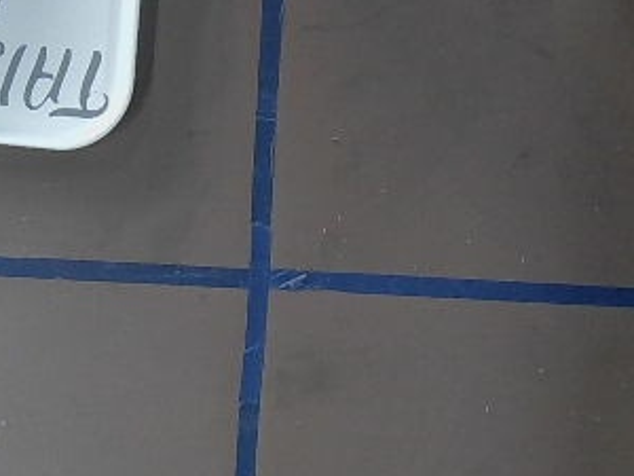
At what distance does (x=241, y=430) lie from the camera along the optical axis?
48.4cm

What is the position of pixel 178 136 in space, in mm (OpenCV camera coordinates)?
(-66, -49, 471)

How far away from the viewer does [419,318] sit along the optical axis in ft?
1.607

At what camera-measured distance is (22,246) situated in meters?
0.465

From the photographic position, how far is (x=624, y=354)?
0.502m

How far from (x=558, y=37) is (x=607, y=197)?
0.264 feet

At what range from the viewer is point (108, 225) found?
1.540 feet

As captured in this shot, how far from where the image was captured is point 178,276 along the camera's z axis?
1.559 ft

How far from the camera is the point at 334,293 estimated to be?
484 millimetres

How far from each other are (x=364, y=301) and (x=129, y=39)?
0.550 ft

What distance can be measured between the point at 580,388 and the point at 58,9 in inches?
12.33

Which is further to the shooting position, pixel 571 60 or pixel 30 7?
pixel 571 60

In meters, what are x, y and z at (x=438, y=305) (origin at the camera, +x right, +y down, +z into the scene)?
(0.059, 0.033, 0.490)

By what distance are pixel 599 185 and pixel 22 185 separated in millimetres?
278

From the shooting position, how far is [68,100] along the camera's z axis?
1.517 ft

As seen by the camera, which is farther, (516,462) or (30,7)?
(516,462)

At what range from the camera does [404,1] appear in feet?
1.570

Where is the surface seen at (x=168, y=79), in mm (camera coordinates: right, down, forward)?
(-71, -75, 469)

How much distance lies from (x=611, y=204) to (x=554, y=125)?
0.156ft

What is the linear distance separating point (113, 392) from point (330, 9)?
0.211 metres

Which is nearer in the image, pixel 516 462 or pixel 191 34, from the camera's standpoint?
pixel 191 34
